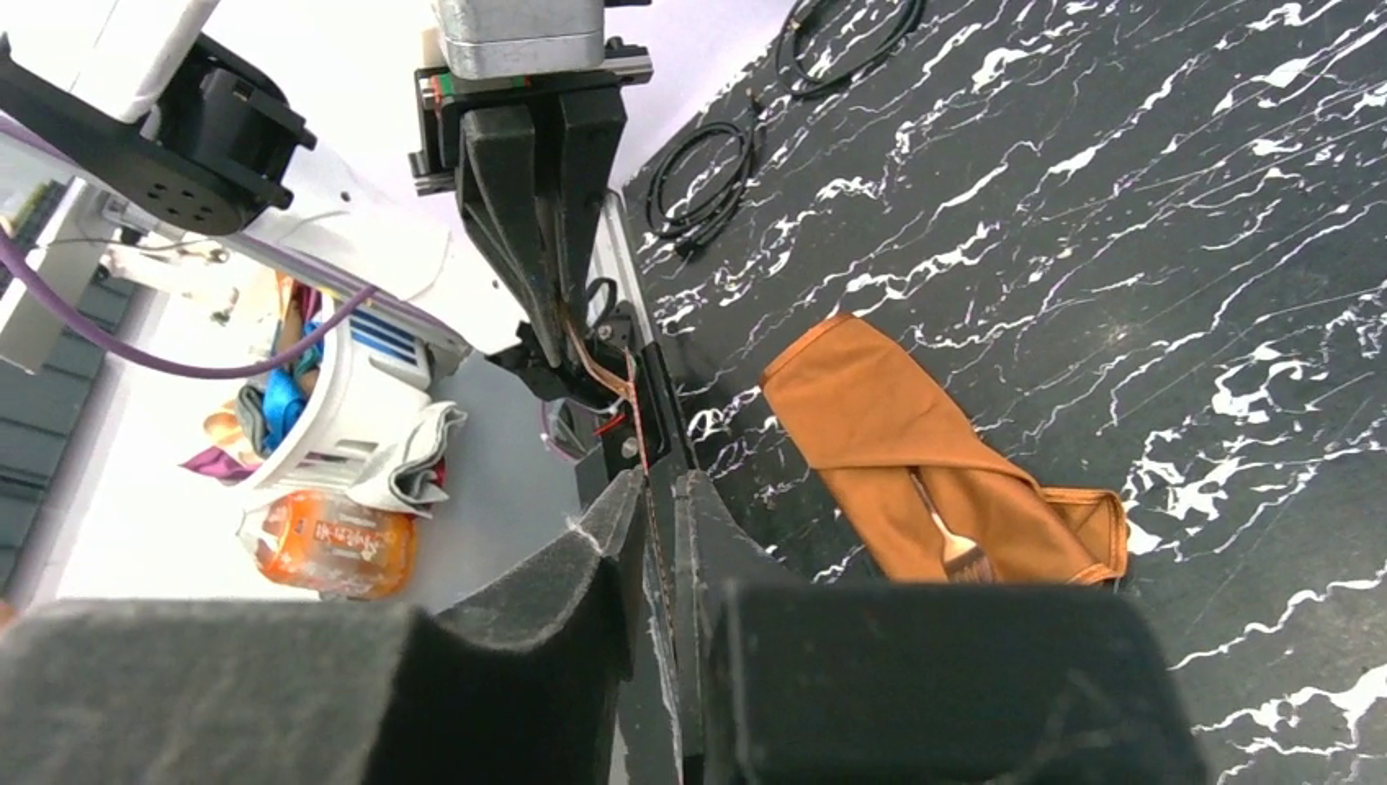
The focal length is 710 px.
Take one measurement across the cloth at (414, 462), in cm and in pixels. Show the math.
Actual size: about 9.1 cm
Edge pixels: (395, 443), (447, 495)
Size in the image = sqrt((447 - 395)^2 + (495 - 443)^2) = 74 px
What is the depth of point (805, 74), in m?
0.68
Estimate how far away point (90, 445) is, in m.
1.99
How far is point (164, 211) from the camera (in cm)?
40.6
